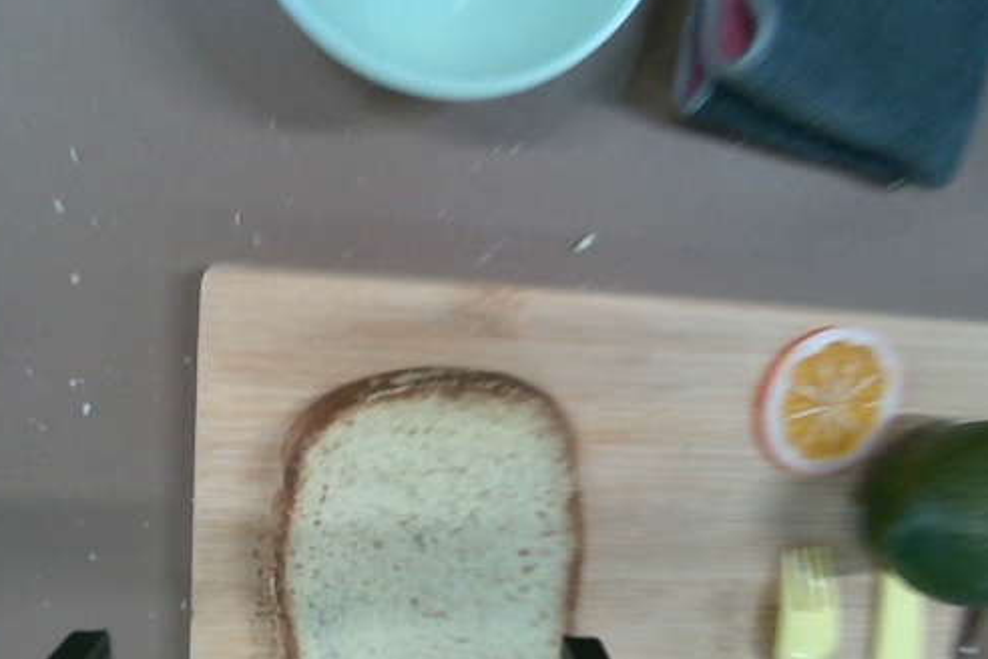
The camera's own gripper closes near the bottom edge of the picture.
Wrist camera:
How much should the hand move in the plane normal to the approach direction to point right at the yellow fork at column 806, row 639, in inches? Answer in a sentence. The alignment correction needed for the yellow fork at column 806, row 639 in gripper coordinates is 7.0 inches to the right and 2.5 inches down.
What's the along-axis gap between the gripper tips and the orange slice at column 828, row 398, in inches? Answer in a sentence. The forward offset of the orange slice at column 828, row 398 from the gripper's fingertips along the approach axis is 5.1 inches.
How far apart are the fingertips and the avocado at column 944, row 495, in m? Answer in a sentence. Right now, the avocado at column 944, row 495 is 0.223 metres from the gripper tips.
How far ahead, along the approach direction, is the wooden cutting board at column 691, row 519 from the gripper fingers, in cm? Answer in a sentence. Depth-wise, along the approach, the wooden cutting board at column 691, row 519 lies in front of the fingers by 13.4 centimetres.
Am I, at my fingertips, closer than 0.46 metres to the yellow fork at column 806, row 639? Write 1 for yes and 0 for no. 1
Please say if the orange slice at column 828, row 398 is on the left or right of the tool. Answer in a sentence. From the hand's current position, the orange slice at column 828, row 398 is to the right.
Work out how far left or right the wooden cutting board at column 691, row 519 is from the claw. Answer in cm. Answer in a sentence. Centering the tool tip on the wooden cutting board at column 691, row 519 calls for a sideways translation of 12.7 centimetres to the right.
